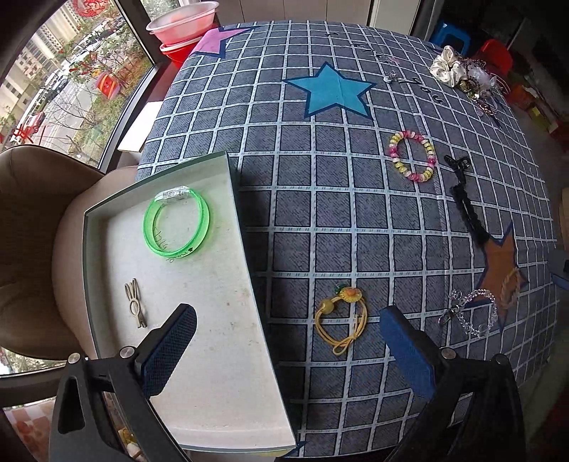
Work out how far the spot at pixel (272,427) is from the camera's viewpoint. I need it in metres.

Around 0.168 m.

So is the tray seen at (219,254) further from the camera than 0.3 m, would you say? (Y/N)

N.

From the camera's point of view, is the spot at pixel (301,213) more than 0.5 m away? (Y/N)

N.

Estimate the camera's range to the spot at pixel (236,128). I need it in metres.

Around 0.234 m.

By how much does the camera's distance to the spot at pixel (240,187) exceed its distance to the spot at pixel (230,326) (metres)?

Around 0.029 m.

